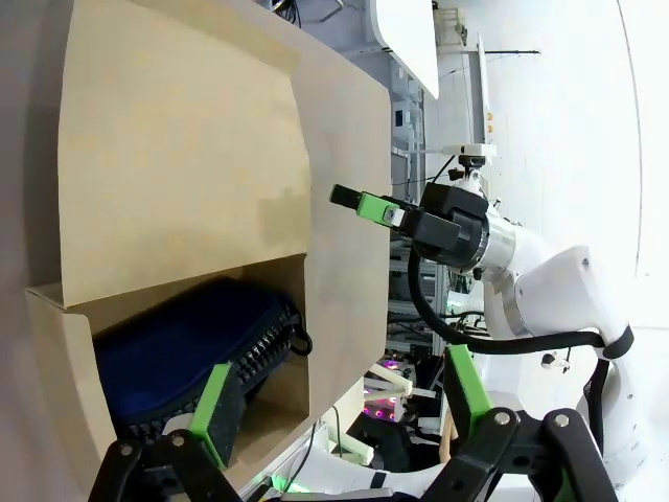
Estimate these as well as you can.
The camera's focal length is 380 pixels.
the dark pouch seen at 178,355 ↔ the box seen at 63,355 distance: 3.6 inches
deeper object, the lid seen at 178,158 vs the box seen at 63,355: the lid
the dark pouch seen at 178,355 distance to camera: 9.6 inches
camera proximity the spot at 455,299 vs the spot at 324,295: the spot at 324,295
